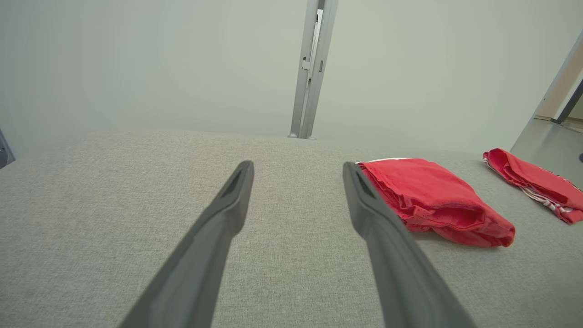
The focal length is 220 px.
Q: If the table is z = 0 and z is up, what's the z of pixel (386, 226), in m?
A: It's 0.152 metres up.
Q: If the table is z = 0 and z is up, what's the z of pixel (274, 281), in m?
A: It's 0.000 metres up.
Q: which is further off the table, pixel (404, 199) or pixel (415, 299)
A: Pixel (415, 299) is higher.
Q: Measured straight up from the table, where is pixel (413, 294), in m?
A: It's 0.152 metres up.
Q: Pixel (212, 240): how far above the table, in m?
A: It's 0.149 metres up.
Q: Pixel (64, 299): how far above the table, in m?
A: It's 0.000 metres up.
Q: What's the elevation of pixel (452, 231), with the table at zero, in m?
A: It's 0.021 metres up.
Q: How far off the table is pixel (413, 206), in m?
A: Its height is 0.052 metres.
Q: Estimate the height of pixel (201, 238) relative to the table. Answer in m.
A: Its height is 0.150 metres.
